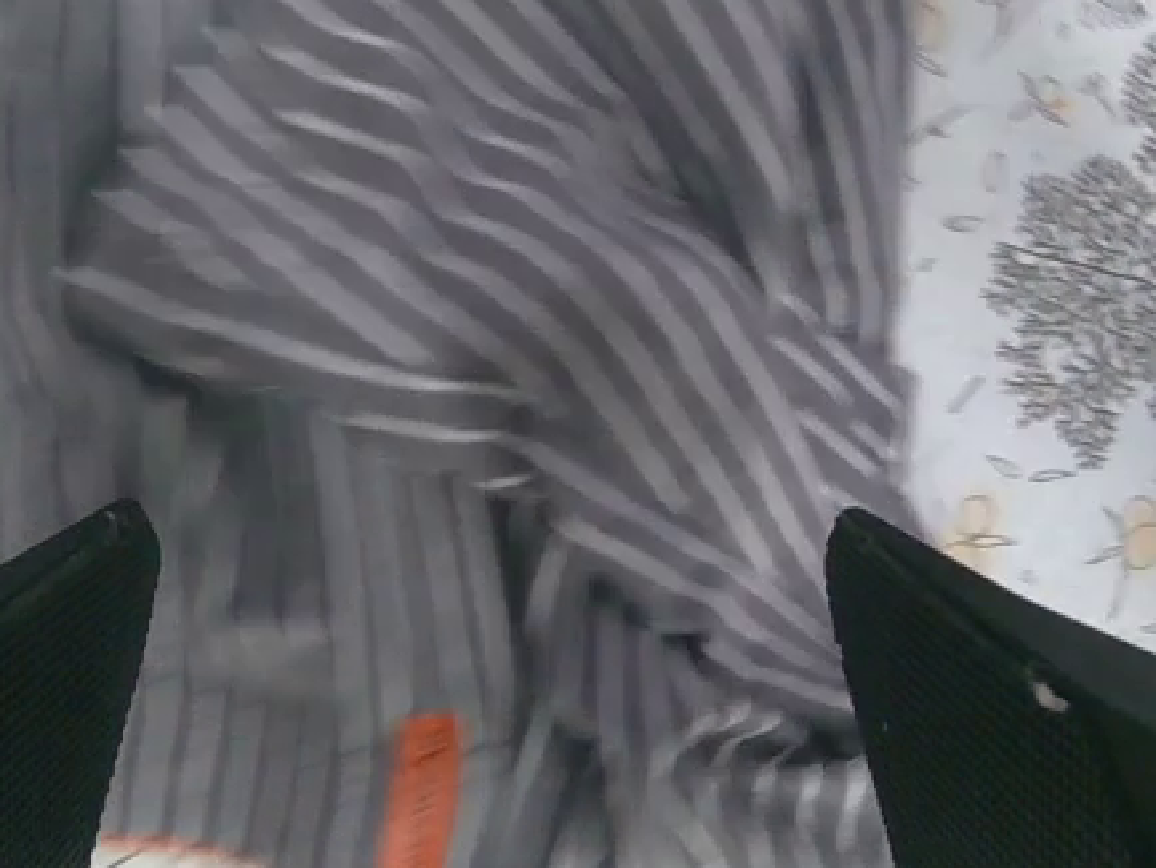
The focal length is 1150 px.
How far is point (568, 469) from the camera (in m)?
0.177
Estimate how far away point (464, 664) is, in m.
0.176
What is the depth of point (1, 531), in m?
0.160
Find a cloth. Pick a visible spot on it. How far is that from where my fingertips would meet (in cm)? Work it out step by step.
Where the fingertips would meet: pixel (494, 530), depth ≈ 14.9 cm
Cloth: pixel (486, 238), depth ≈ 17.3 cm
Forward = object depth - fingertip depth = 17.3 - 14.9 = 2.4 cm
Right of the fingertips ≈ -0.2 cm
Down from the fingertips ≈ -4.1 cm
Total distance = sqrt(forward^2 + right^2 + down^2) = sqrt(2.4^2 + (-0.2)^2 + (-4.1)^2) = 4.8 cm
